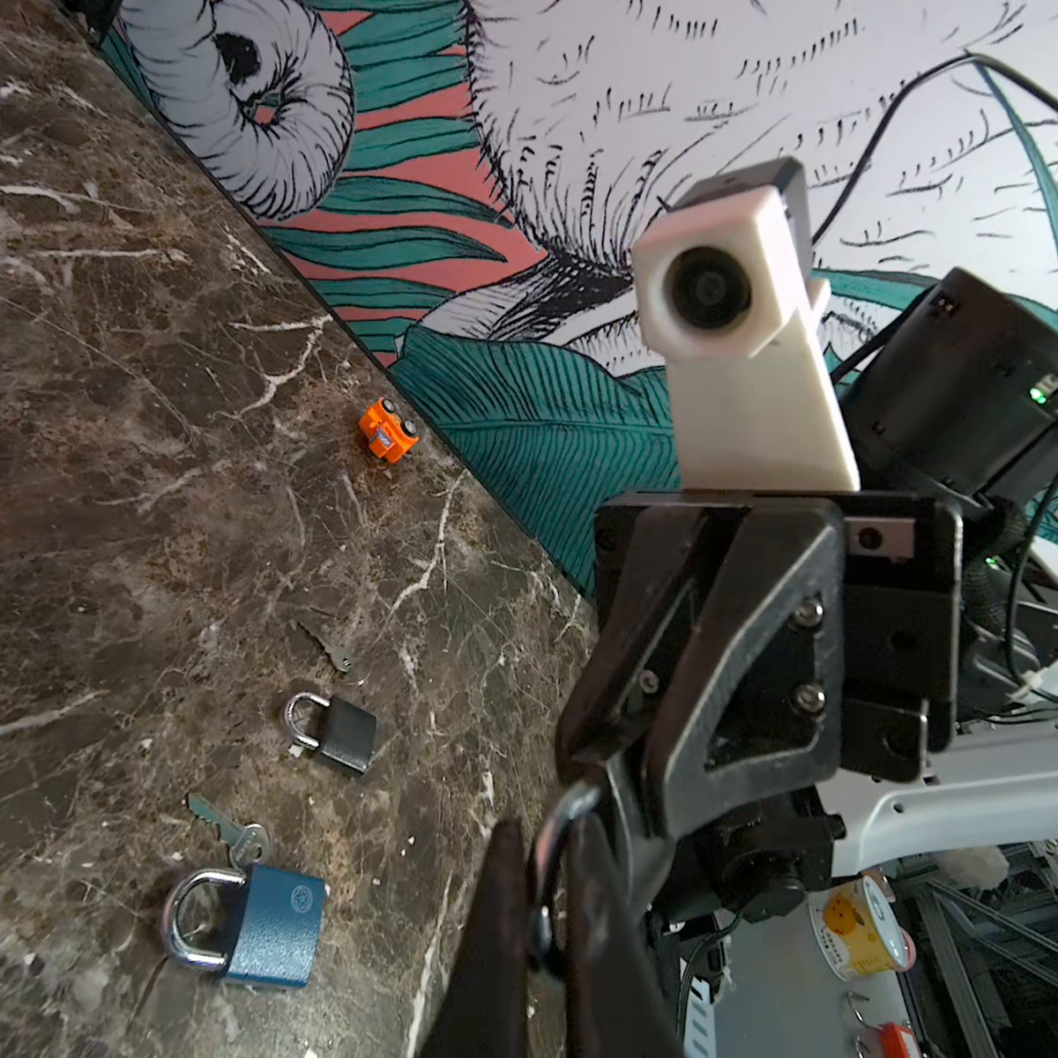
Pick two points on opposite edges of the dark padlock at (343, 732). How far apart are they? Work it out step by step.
Physical size ≈ 5.1 cm
Opposite edges: (287, 702), (374, 749)
Size in pixels = sqrt((374 - 287)^2 + (749 - 702)^2) = 99 px
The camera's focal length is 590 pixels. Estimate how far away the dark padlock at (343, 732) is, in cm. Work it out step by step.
Depth = focal length * physical size / size in pixels = 590 * 5.1 / 99 = 30.4 cm
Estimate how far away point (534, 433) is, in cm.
64.0
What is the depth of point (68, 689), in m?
0.240
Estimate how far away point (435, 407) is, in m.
0.646
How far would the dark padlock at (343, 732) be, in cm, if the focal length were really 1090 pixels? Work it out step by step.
Depth = focal length * physical size / size in pixels = 1090 * 5.1 / 99 = 56.2 cm
